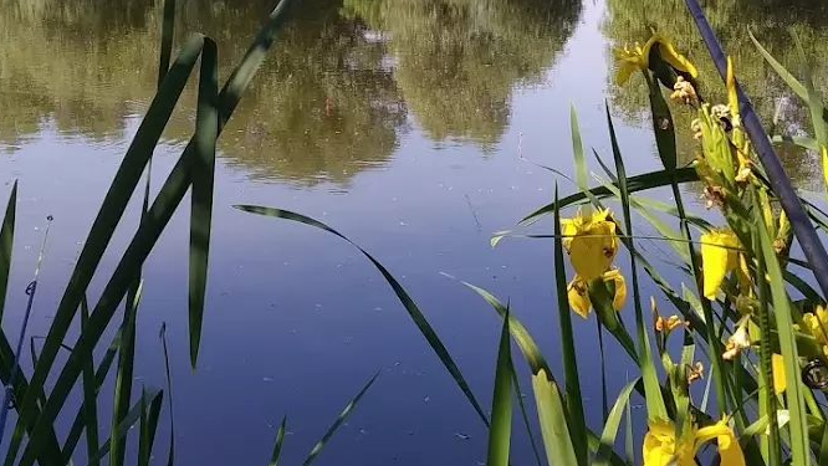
(1) depth from camera for the tall grass blade @ (200, 195)
Roughly is fine. Say it as you would aloud.
Solution: one hundred seventeen centimetres
